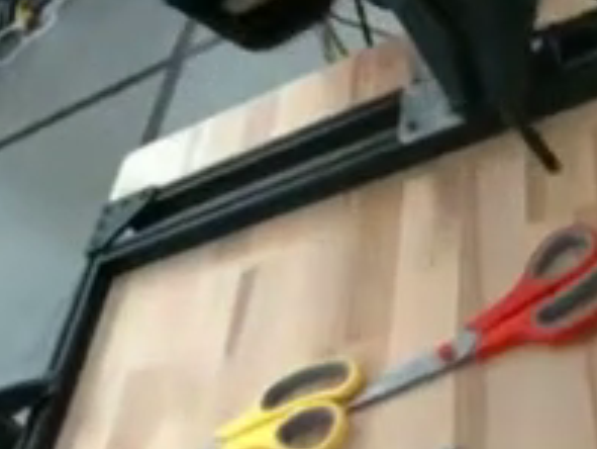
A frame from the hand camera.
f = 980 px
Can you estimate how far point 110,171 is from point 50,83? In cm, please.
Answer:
~100.5cm
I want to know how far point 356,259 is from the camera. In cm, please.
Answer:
~66.6cm
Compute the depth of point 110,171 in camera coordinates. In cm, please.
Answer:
~314.0cm
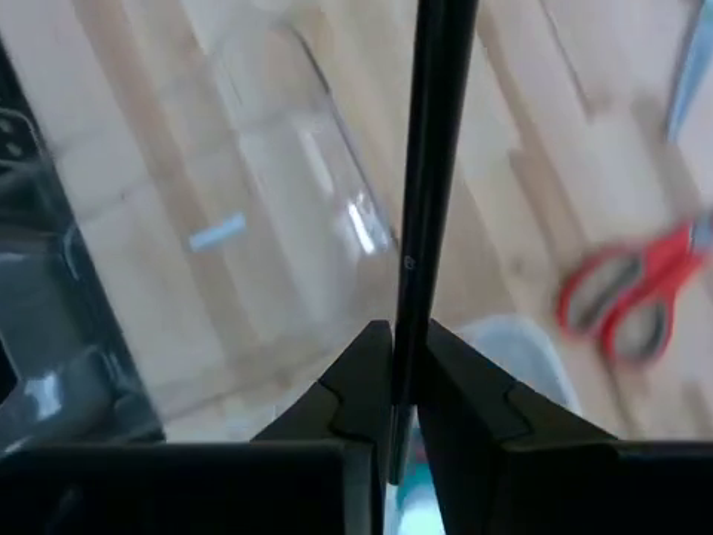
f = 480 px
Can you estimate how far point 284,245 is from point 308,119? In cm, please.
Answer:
~8.9cm
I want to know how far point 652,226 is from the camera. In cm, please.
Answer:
~30.3cm
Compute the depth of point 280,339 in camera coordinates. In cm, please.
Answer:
~34.6cm
